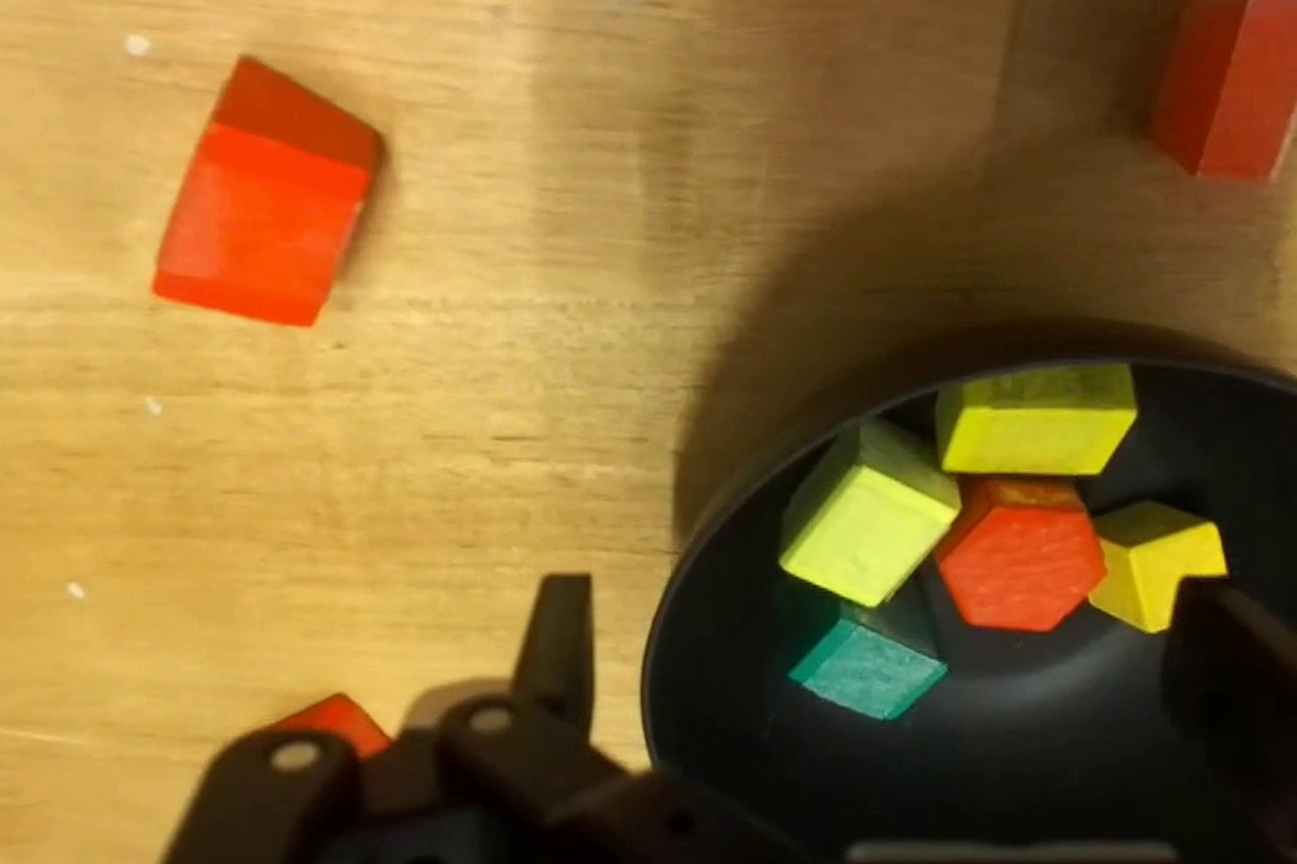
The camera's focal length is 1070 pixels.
The image puts the green block located at (864, 652) at a depth of 10.3 in.
The true width of the red hexagonal block located at (1020, 550) is 1.4 in.
Of the pair the black bowl located at (1033, 756) and the red hexagonal block located at (1020, 550), the one farther out is the black bowl.
